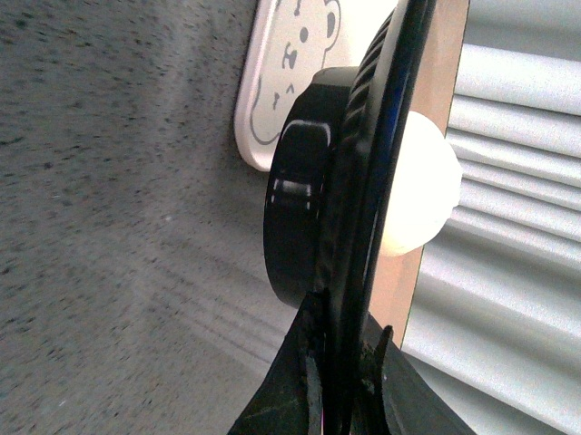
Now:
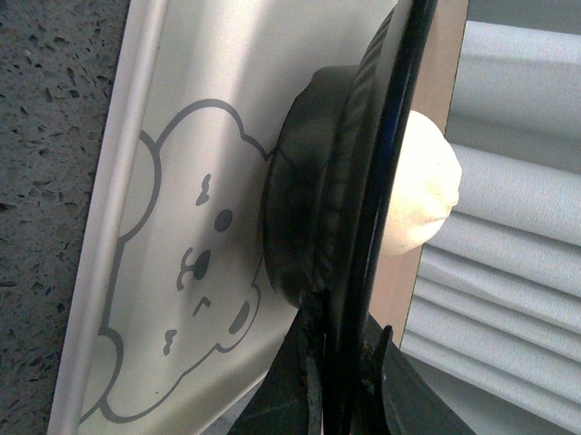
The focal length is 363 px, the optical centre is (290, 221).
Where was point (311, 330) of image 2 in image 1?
on the gripper
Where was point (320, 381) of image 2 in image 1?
on the gripper
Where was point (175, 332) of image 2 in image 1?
[278, 98]
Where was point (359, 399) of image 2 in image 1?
on the gripper
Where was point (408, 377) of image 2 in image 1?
on the gripper
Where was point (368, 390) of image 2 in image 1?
on the gripper
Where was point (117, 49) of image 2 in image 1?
out of view
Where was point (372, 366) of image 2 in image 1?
on the gripper
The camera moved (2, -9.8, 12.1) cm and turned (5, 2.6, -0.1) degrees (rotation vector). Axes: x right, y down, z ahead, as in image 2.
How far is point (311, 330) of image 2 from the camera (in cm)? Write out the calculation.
Match in image 1: it moves with the camera, so can't triangulate
Depth ~ 8.0 cm
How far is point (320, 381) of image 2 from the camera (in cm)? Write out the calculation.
Match in image 1: it moves with the camera, so can't triangulate
Depth ~ 6.8 cm
